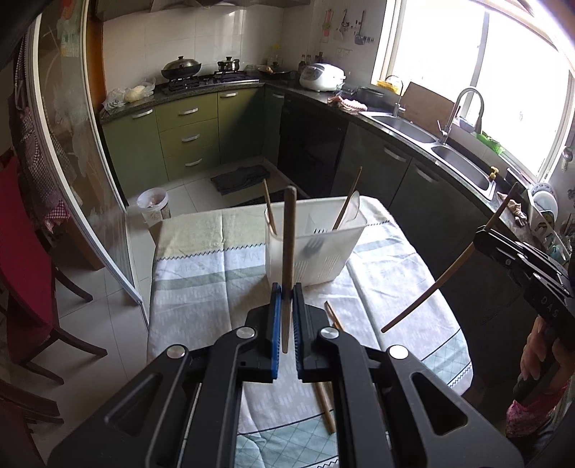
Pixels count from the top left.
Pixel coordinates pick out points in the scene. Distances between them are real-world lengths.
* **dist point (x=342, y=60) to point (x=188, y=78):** 1.24 meters
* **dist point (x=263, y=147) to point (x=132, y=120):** 1.15 meters
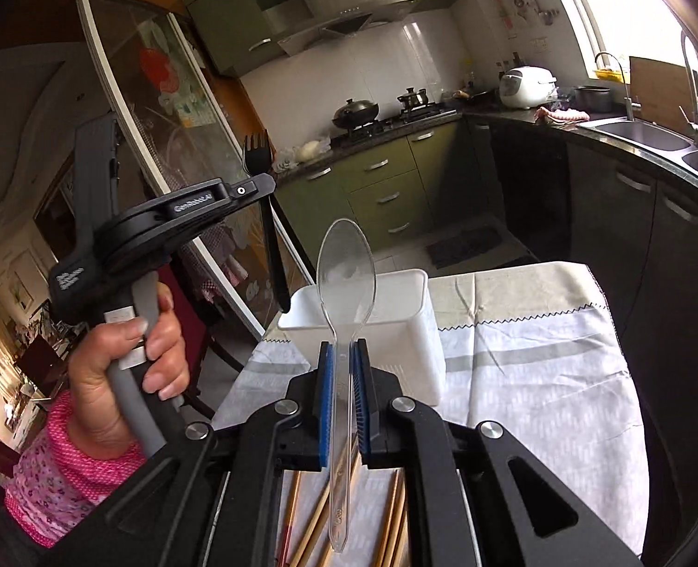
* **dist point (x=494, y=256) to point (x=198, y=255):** 1.47 meters
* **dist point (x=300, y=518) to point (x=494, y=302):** 0.38 meters
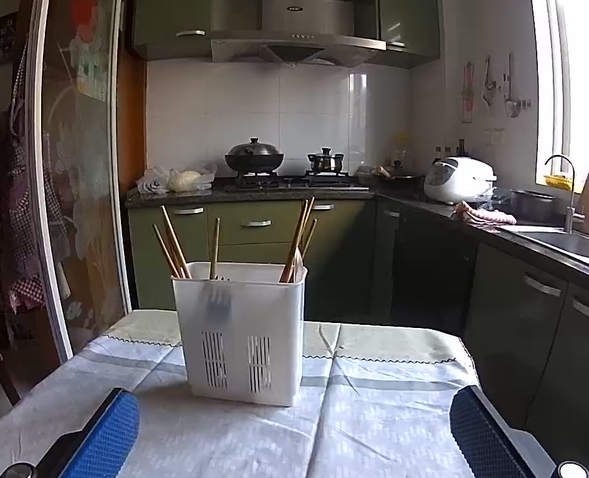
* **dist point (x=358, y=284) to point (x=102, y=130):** 1.49 meters
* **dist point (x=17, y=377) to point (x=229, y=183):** 1.55 meters
